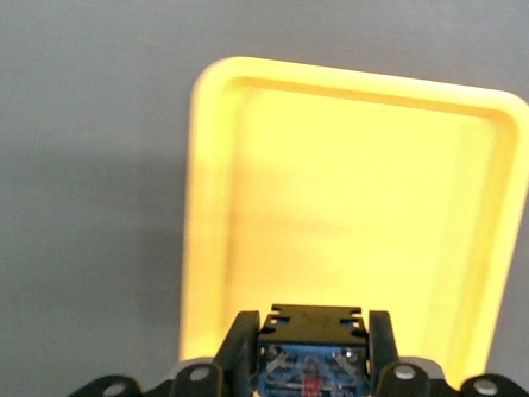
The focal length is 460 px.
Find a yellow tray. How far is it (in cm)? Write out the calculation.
Location: (345, 188)
Opposite edges: (186, 205), (514, 237)
Size in the image = √((514 - 186)² + (237 - 205)²) = 330 px
True size ≈ 26.7 cm
Distance = focal length · true size / size in the image = 460 · 26.7 / 330 = 37.2 cm
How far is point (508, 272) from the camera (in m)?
0.413
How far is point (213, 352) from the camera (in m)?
0.421
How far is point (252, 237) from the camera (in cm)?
40.1
